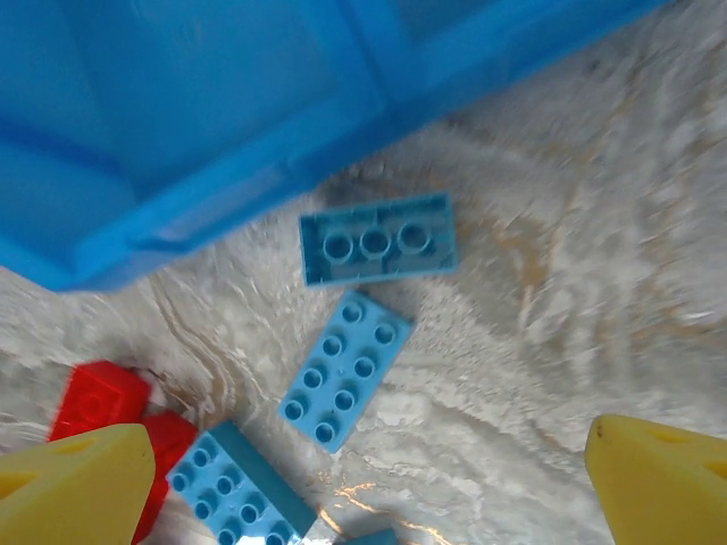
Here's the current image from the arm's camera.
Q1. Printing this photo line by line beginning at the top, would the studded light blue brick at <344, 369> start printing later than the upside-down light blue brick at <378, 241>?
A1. yes

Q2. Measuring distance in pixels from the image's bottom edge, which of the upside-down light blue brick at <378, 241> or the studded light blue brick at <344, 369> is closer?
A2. the studded light blue brick

